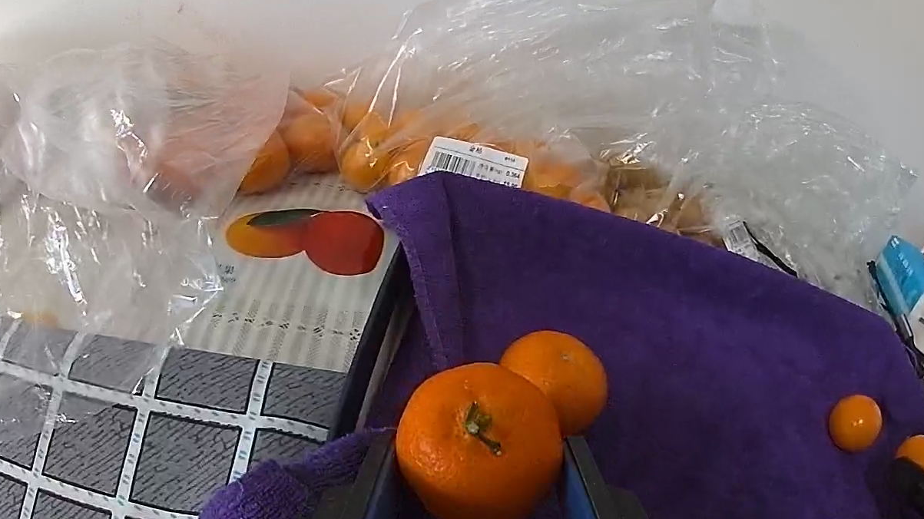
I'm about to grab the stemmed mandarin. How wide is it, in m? 0.039 m
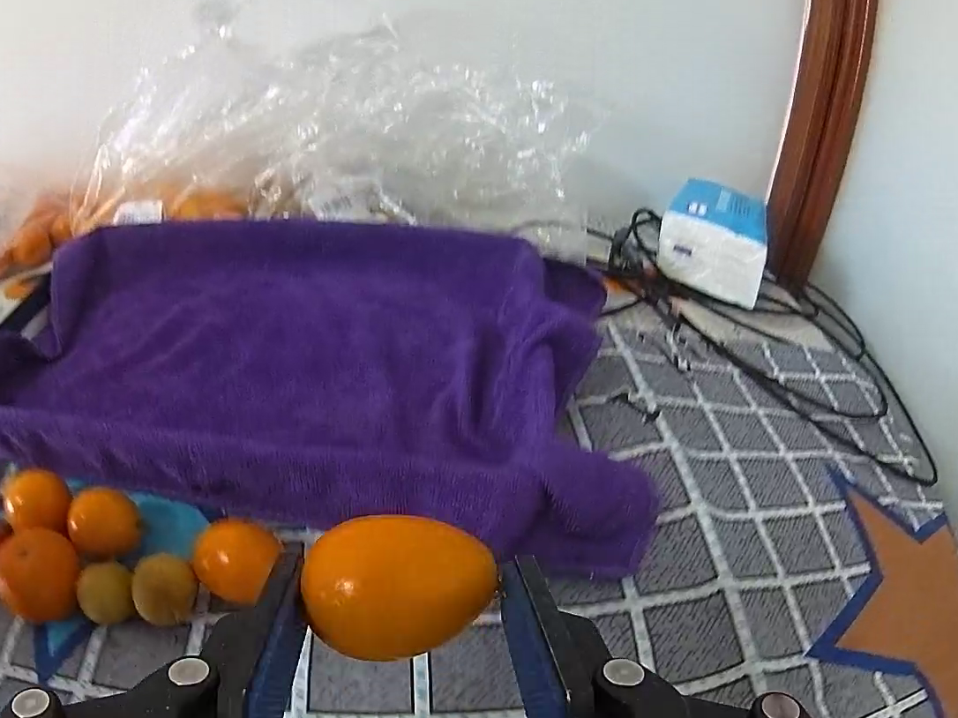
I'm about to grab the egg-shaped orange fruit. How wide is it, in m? 0.040 m
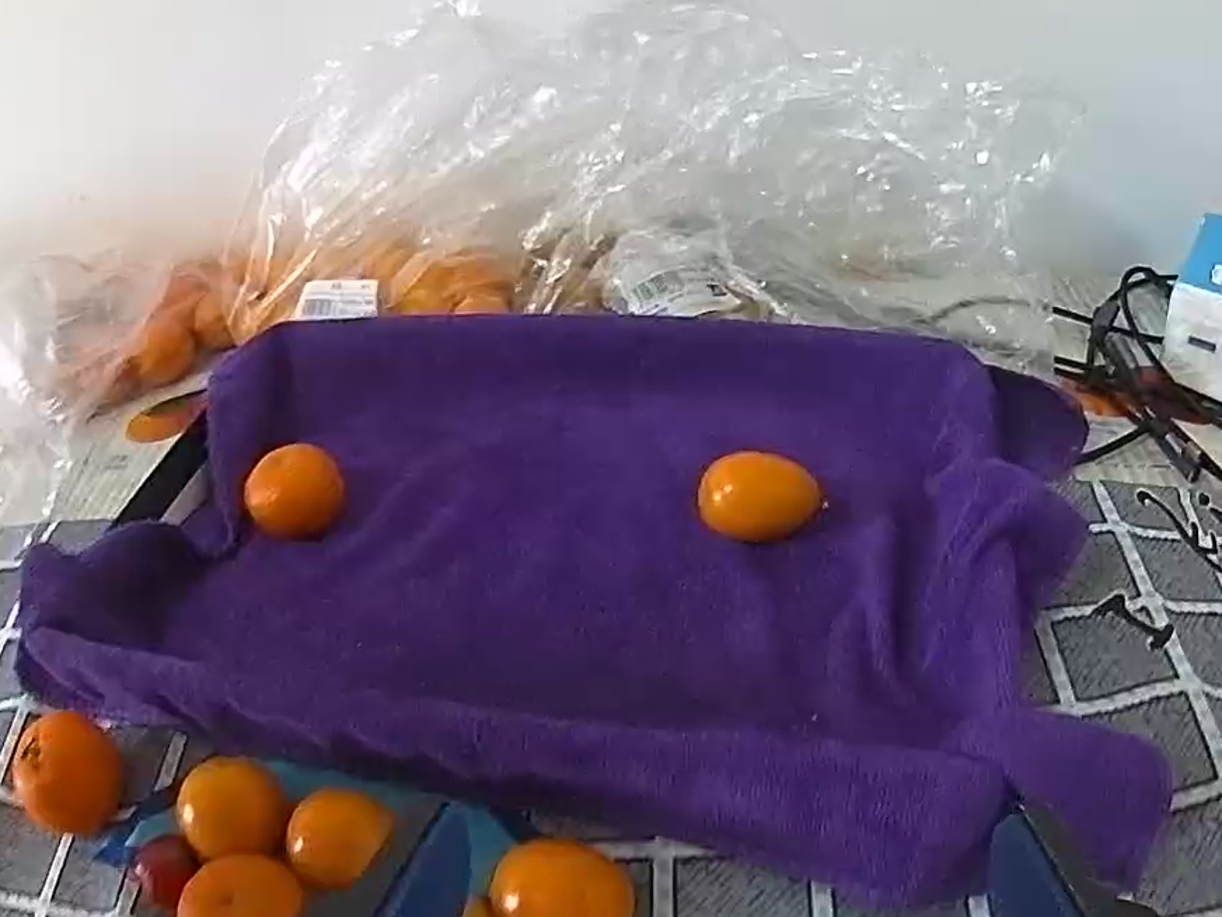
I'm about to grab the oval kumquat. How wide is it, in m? 0.031 m
